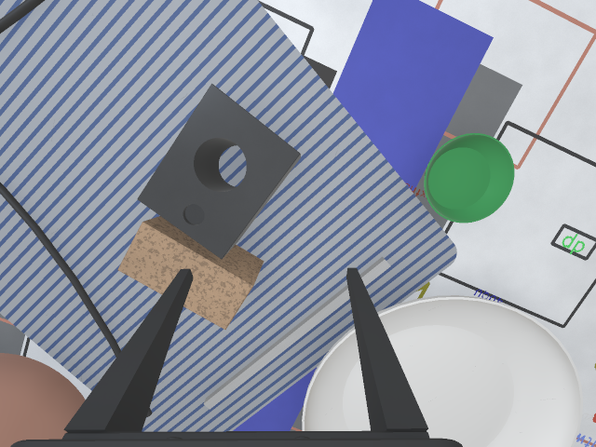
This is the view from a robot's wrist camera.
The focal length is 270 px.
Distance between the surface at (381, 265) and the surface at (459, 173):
10.1 cm
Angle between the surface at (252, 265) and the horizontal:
90 deg
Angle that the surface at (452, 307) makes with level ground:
25 deg
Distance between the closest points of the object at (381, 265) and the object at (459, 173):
5.7 cm
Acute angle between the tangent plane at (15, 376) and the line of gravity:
10 deg
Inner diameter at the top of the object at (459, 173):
6.8 cm
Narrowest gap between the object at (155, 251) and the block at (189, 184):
0.5 cm
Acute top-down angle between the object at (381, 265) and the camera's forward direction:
44 deg
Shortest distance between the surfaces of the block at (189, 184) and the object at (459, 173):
9.9 cm
